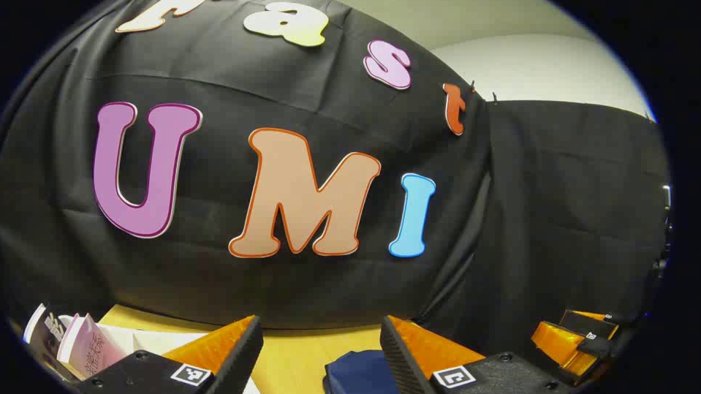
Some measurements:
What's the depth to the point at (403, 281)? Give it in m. About 0.699 meters.
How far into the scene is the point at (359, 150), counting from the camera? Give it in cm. About 58.3 centimeters.
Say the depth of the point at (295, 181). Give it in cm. About 50.1 centimeters.
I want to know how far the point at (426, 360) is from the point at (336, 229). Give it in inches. About 19.2 inches.
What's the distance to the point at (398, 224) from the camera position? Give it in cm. About 66.5 centimeters.
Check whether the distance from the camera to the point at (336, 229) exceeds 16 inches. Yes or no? Yes.
